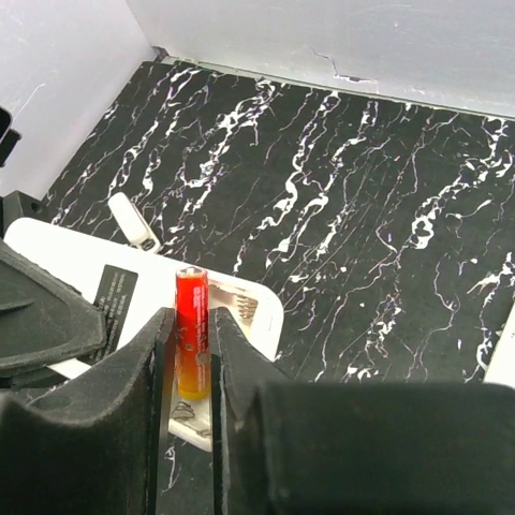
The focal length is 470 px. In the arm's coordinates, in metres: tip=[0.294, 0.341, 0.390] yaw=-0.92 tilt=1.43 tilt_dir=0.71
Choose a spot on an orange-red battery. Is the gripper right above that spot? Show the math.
Orange-red battery: at (192, 351)
Spot straight below the gripper: (189, 317)
Gap right in the image ≈ 0.001 m
Gap up in the image ≈ -0.011 m
Image right, in the arm's axes = (cos(yaw), sin(yaw)) = (cos(-0.92), sin(-0.92)) = (0.606, -0.796)
Image up, in the arm's axes = (-sin(yaw), cos(yaw)) = (0.796, 0.606)
Move = gap right × image right + gap up × image up = 0.001 × (0.606, -0.796) + (-0.011) × (0.796, 0.606) = (-0.008, -0.007) m
Target = tip + move = (0.294, 0.341) + (-0.008, -0.007) = (0.286, 0.334) m
Distance to move = √((-0.008)² + (-0.007)²) = 0.011 m
Lined up (within 0.02 m)? 0.011 < 0.02, so yes
